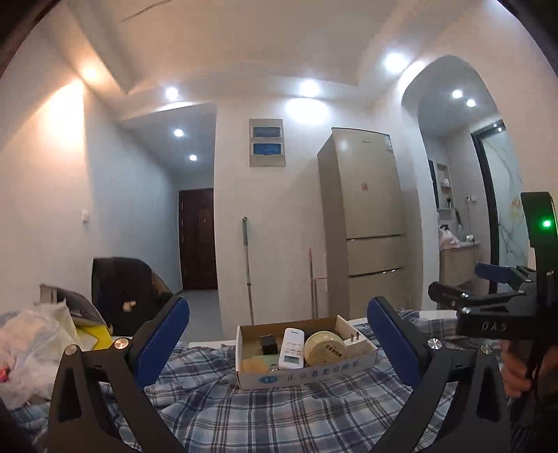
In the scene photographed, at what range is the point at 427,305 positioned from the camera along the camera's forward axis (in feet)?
4.92

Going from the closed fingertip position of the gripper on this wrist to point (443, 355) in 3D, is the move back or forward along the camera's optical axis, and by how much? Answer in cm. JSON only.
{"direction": "back", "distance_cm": 7.8}

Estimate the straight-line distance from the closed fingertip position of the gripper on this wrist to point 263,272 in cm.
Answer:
165.9

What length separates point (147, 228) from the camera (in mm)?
2762

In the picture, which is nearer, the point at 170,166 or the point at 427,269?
the point at 427,269

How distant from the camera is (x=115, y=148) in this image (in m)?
1.77

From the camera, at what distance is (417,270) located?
1572 mm

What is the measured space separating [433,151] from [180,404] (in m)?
3.19

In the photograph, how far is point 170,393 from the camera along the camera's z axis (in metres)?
0.22

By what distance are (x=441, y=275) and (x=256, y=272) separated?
1718 millimetres

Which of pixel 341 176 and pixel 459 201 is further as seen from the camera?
pixel 459 201

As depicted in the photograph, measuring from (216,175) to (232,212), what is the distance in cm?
36.6

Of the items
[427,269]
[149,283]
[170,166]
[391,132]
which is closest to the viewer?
[149,283]

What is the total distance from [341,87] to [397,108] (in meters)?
0.60

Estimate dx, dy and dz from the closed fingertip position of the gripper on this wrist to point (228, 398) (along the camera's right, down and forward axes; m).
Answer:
(-0.074, 0.205, 0.112)

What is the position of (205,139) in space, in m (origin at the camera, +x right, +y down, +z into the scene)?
(-1.030, -1.354, 2.694)

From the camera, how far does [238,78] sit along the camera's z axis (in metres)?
1.57

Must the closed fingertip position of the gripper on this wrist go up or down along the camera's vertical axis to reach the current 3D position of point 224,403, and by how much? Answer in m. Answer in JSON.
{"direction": "down", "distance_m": 0.206}

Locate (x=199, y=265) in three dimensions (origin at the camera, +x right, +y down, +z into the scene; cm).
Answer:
(-162.2, 61.4, 416.1)

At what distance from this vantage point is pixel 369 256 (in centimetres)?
137.3

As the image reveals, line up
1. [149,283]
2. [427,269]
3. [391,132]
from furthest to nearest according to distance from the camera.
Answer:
[391,132], [427,269], [149,283]

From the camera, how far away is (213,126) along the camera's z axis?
2.38 meters

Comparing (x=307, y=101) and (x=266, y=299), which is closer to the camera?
(x=266, y=299)

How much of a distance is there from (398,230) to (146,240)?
3108 mm

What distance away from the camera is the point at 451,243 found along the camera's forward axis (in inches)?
59.89

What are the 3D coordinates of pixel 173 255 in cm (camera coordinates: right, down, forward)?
(-204.8, 38.5, 379.3)

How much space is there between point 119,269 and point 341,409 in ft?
4.90
